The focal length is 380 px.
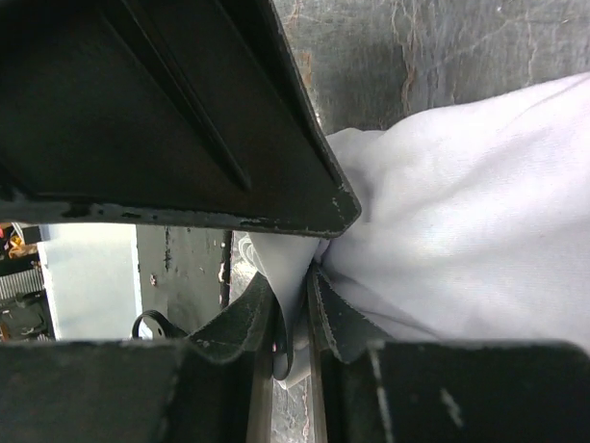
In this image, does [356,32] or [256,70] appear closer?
[256,70]

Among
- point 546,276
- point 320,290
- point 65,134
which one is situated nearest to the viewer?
point 65,134

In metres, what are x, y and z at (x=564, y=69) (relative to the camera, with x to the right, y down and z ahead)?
(0.061, -0.034, 0.084)

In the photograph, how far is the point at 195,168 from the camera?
0.081 m

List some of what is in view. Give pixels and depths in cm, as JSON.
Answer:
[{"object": "underwear", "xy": [473, 204], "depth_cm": 9.9}]

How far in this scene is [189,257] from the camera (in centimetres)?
23.8

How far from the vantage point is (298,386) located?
18.5 cm

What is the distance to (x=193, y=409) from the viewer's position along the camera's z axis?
4.0 cm

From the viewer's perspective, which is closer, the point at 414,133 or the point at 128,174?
the point at 128,174

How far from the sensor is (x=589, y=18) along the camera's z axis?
3.12 inches

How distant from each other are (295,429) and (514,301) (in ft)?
0.470

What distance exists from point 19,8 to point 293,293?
0.095 m

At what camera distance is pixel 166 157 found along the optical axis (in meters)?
0.077

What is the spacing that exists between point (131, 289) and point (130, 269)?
0.071 ft

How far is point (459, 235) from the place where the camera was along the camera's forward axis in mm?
102

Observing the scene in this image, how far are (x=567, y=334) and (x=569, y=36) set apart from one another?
0.069 m

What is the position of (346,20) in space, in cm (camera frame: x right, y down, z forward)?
(1.7, -6.6, 12.3)

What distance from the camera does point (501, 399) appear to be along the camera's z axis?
0.102 ft
